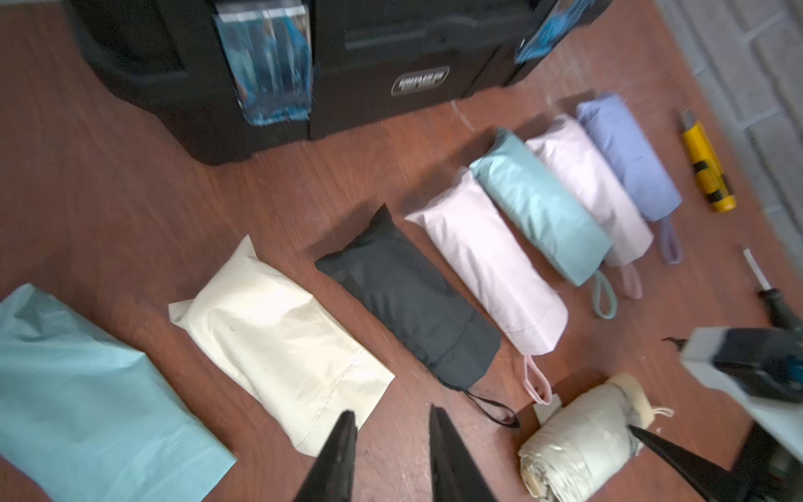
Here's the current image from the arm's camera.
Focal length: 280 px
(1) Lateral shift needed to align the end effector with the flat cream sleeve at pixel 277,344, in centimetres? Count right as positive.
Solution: -9.3
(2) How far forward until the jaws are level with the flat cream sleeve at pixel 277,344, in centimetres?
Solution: 10.8
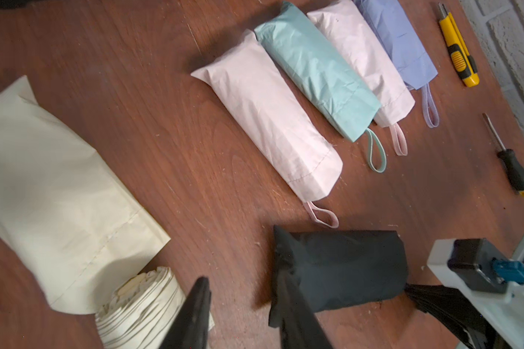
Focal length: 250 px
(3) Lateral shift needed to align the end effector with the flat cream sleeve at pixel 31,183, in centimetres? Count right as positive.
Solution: -15.7
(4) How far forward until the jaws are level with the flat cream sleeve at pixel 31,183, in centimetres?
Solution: 8.8
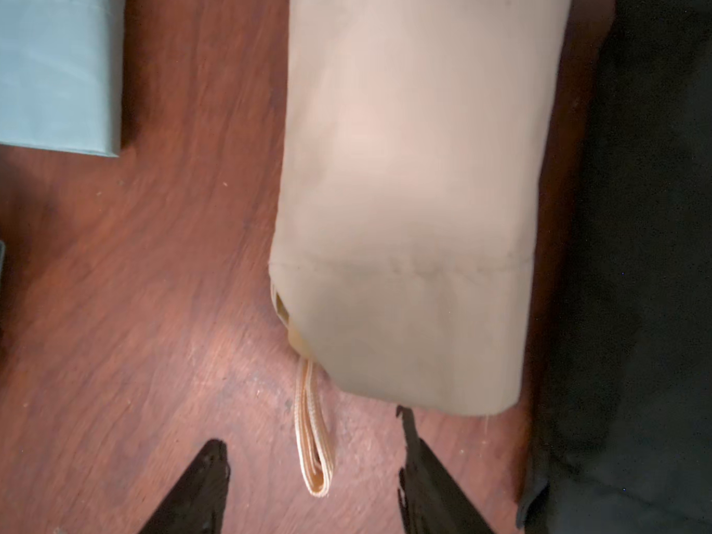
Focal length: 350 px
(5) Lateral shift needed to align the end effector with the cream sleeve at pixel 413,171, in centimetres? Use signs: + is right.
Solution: 2.1
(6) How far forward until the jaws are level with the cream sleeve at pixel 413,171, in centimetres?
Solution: 2.1
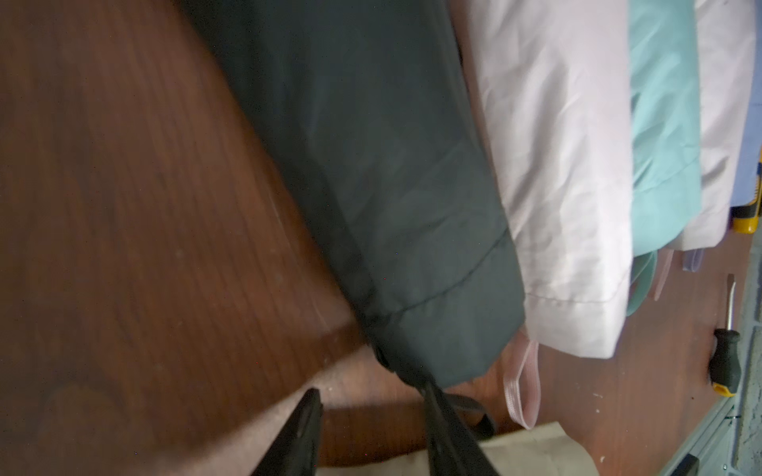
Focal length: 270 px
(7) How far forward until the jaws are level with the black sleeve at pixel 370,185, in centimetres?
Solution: 0.8
